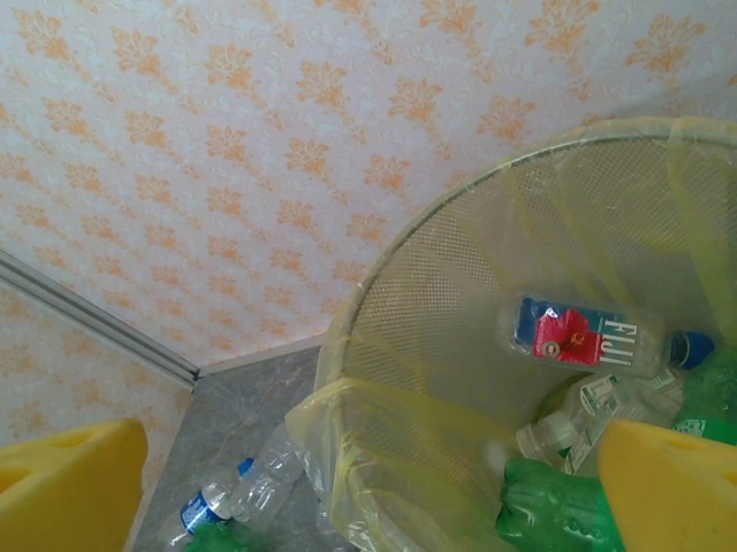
In gripper-forward terms, how far away is the green bottle at 553,512 from the tips? (in m) Roughly is fine. Leave out the unit.
0.12
Along the tool's pointing axis, how far past the tip is the bin at 449,311? (in m) Roughly is fine. Leave out the unit.
0.24
I want to point straight at the green bottle at 553,512. In my camera view, up or down?
down
need to line the fingers up with the bin at 449,311, which way, left or right?
right
How far forward along the gripper's axis does the Fiji bottle at 582,337 sit relative to the gripper's fingertips? (in m) Roughly is fine. Leave out the unit.
0.22
What's the left-right separation from the fingertips to the Fiji bottle at 582,337? (in m) Roughly is fine. Leave out the unit. Positive means right.
+0.16
